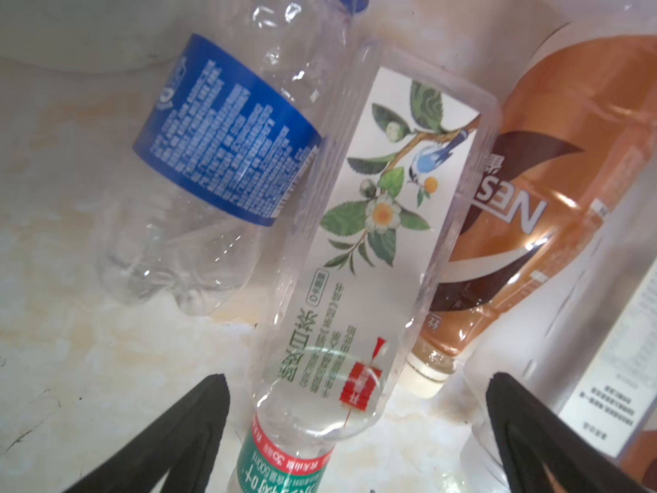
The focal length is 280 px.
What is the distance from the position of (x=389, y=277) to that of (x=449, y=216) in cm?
2.9

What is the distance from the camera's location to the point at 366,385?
0.335ft

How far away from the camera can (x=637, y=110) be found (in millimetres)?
81

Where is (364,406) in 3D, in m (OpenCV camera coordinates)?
(0.014, 0.055, 0.104)

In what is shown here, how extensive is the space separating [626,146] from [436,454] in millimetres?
183

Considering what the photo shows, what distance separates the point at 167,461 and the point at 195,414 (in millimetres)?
11

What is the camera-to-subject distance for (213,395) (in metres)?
0.093

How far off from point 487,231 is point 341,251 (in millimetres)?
60

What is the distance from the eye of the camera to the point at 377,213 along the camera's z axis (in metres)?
0.090

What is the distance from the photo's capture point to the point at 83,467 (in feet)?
0.589

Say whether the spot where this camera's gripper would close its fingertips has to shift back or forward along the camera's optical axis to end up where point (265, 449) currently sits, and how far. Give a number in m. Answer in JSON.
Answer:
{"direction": "forward", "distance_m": 0.025}

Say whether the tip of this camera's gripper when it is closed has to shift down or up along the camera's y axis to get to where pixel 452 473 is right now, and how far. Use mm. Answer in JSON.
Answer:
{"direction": "down", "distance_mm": 90}

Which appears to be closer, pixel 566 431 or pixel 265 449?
pixel 566 431

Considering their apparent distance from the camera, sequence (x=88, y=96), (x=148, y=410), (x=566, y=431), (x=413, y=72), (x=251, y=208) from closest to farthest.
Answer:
(x=566, y=431)
(x=413, y=72)
(x=251, y=208)
(x=88, y=96)
(x=148, y=410)

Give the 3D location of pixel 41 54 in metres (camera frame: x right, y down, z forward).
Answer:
(-0.133, -0.084, 0.139)

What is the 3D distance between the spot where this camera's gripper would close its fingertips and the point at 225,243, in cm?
6.9

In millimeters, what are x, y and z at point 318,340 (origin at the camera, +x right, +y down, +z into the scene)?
(-3, 31, 99)

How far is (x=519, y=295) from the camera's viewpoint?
11.1cm

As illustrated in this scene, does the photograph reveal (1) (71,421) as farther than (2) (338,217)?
Yes

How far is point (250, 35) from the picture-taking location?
0.329ft

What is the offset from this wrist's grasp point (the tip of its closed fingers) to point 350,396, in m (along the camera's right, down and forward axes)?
(0.000, 0.005, 0.008)

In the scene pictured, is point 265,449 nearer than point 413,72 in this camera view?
No

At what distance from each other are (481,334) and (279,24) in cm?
15.0

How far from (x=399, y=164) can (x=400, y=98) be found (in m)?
0.019

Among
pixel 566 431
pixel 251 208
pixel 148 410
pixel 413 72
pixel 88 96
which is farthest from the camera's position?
pixel 148 410

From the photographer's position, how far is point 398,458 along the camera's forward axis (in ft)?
0.574

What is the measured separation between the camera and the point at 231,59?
0.088 metres
